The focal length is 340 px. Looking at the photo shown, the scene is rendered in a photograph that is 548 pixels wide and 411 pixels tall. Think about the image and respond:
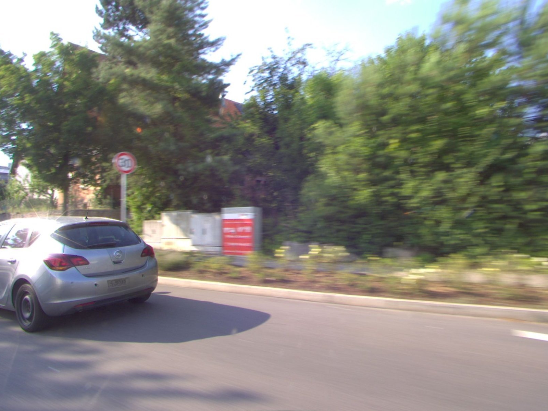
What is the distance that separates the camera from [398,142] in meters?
8.85

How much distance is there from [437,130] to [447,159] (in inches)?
30.2

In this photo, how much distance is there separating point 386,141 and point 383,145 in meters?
0.17

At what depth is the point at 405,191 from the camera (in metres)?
8.58

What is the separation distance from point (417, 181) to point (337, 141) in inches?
94.3

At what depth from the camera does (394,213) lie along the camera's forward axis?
922 centimetres

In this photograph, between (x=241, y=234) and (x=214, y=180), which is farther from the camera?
(x=214, y=180)

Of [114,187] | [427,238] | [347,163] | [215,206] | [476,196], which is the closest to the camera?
[476,196]

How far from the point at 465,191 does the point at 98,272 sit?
7854 millimetres

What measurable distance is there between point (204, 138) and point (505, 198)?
34.9 feet

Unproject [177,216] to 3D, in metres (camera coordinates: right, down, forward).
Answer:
(-3.58, 0.40, 12.59)

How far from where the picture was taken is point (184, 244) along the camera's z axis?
12298 mm

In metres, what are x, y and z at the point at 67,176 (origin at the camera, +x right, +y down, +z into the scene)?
(-6.59, -0.90, 10.96)

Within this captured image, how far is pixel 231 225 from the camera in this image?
1119cm

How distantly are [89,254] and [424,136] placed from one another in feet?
26.1

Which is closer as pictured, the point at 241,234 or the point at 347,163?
the point at 347,163

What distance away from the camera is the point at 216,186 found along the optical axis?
42.2 feet

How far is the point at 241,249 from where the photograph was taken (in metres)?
10.9

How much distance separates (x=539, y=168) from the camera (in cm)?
758

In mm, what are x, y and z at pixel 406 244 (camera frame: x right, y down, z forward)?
(3668, 1041, 9206)

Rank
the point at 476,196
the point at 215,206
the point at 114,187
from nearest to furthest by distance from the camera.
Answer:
the point at 476,196
the point at 215,206
the point at 114,187

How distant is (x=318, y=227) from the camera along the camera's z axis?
31.8ft

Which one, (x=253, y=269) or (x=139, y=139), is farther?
(x=139, y=139)
